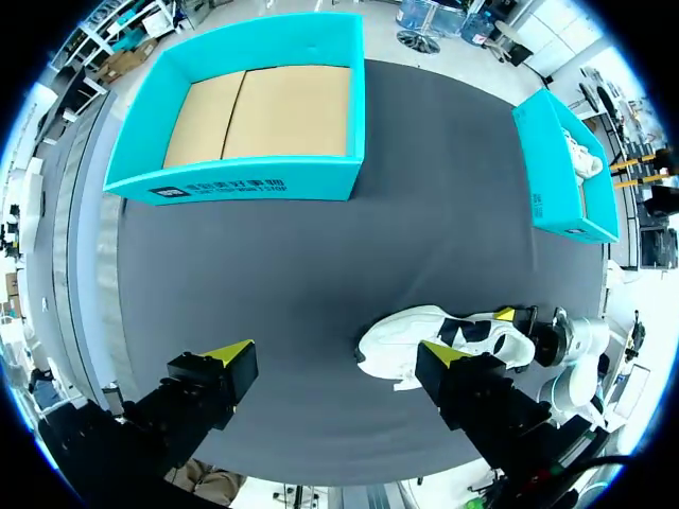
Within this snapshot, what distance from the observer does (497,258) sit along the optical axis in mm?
338

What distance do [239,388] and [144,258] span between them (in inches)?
16.27

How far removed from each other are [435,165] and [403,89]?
6.75 inches

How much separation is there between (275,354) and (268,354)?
0.036 feet

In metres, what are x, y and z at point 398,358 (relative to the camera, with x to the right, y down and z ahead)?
(0.081, 0.132, 0.272)

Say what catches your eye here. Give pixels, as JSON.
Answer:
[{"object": "sneaker", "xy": [414, 339]}]

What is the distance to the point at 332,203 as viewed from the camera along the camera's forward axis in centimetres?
32.6

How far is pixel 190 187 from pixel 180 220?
115 millimetres

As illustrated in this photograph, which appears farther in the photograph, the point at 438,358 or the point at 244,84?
the point at 244,84

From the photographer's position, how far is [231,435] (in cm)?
33.0

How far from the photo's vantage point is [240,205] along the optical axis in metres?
0.322

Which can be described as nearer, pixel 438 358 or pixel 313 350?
pixel 438 358

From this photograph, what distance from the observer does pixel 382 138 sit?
12.77 inches

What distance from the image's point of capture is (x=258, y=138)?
0.313 meters

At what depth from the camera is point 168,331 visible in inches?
12.68

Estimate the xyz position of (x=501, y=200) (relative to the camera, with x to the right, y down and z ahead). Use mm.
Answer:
(313, -113, 335)

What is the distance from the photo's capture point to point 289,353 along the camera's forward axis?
0.330 metres
